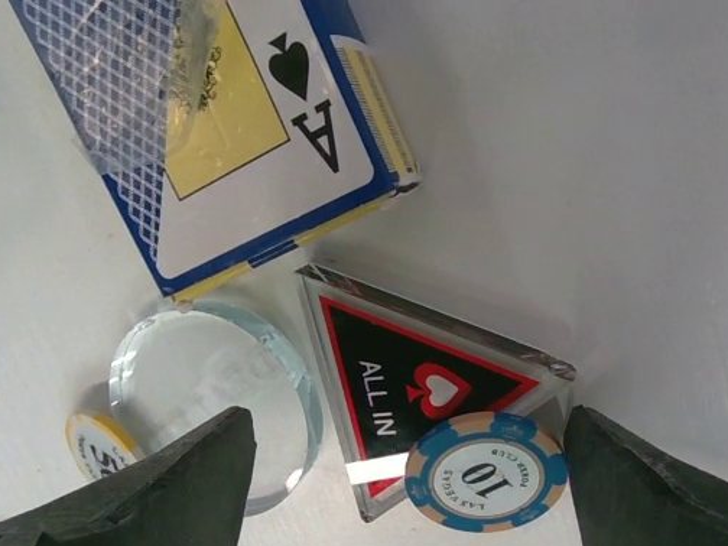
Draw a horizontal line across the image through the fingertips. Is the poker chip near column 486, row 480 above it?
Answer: no
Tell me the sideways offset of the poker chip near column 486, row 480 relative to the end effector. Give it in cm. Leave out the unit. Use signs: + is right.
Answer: +1.8
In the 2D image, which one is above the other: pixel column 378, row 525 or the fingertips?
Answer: the fingertips
